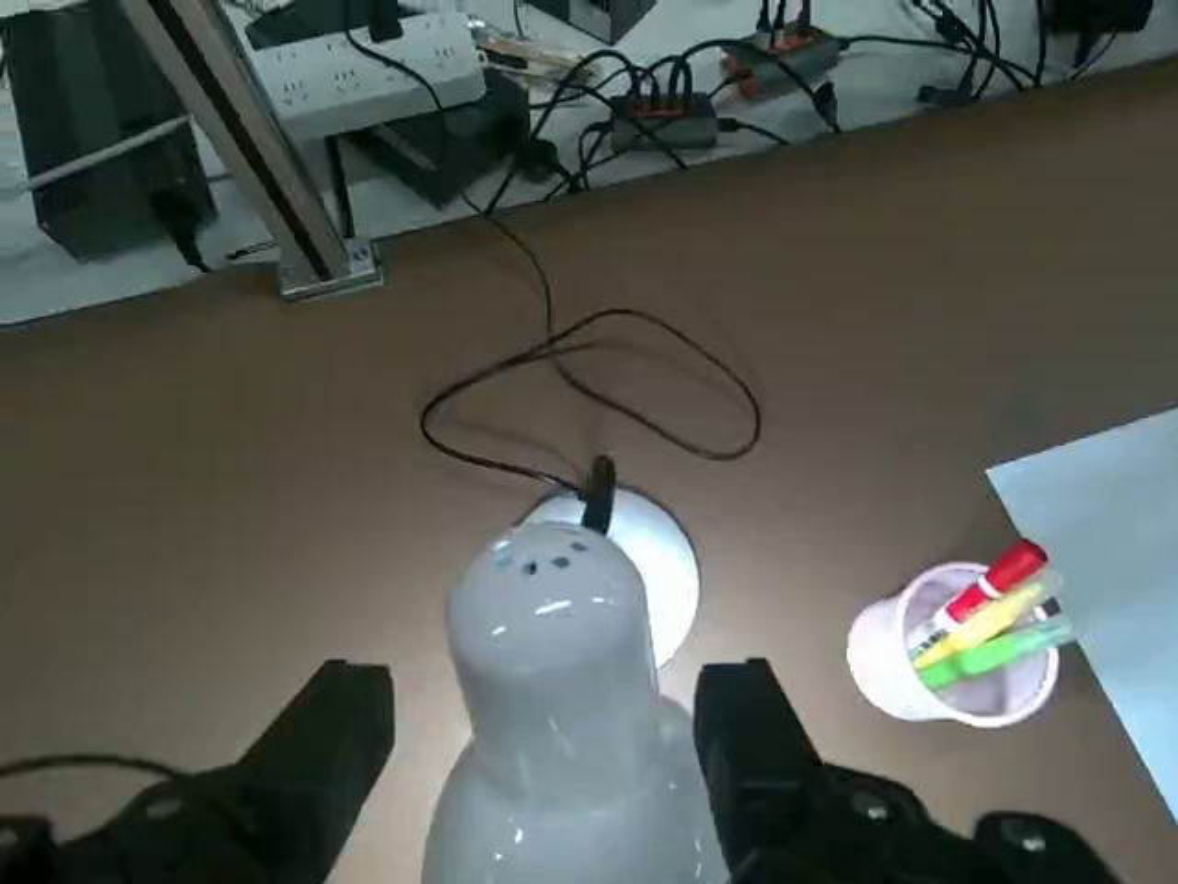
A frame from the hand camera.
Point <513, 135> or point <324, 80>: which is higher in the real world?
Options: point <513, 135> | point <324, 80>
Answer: point <324, 80>
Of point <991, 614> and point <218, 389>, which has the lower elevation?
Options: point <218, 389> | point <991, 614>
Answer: point <218, 389>
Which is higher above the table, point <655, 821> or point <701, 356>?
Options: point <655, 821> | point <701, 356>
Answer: point <655, 821>
